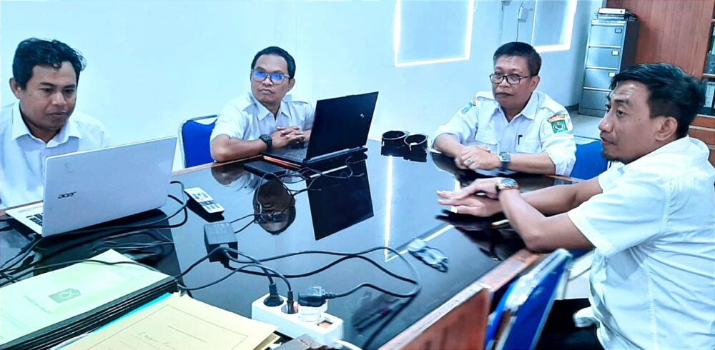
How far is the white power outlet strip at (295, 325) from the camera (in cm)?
83.8
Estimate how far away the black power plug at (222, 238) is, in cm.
118.0
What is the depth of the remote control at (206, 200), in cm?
143.8
